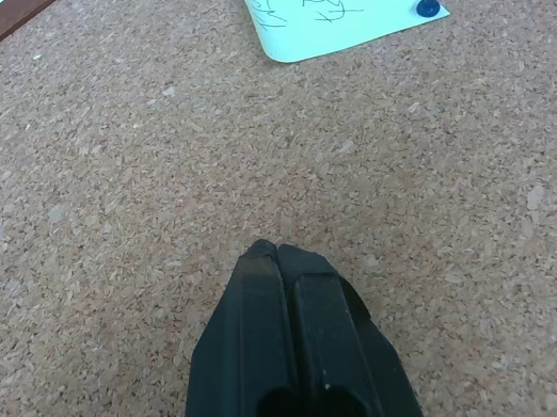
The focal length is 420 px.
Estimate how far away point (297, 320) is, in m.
0.07
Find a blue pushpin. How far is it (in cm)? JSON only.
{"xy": [428, 7], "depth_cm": 14.4}
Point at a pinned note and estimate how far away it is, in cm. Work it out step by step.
Position in the image: (309, 11)
Opposite edges: (251, 14), (447, 14)
Apparent size = 447 - 251 = 196 px
Actual size ≈ 6.9 cm
Depth = focal length * actual size / apparent size = 420 * 6.9 / 196 = 14.8 cm
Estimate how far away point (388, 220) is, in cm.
10.9
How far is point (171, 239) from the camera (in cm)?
11.2
